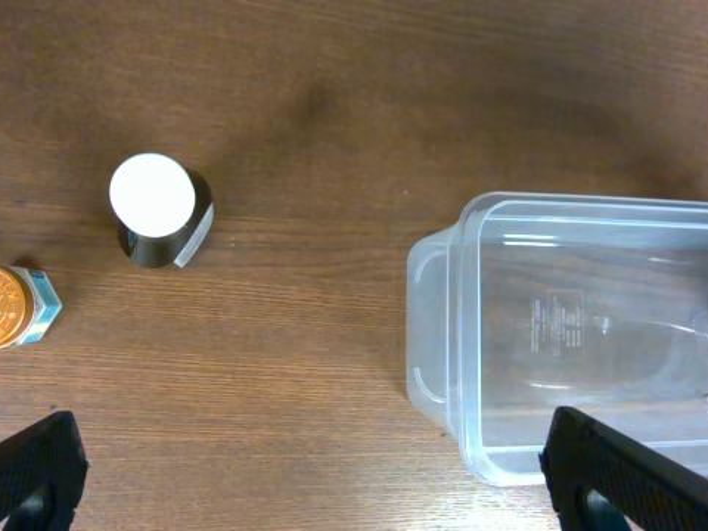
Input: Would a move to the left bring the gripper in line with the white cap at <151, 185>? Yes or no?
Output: yes
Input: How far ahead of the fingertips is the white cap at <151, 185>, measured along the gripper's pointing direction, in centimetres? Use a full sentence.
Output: Only counting the approach direction, the white cap at <151, 185> is forward of the fingertip plane by 10.2 centimetres.
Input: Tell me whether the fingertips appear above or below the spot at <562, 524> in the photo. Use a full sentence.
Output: In the photo, the fingertips are above the spot at <562, 524>.
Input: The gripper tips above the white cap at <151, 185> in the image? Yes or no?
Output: No.
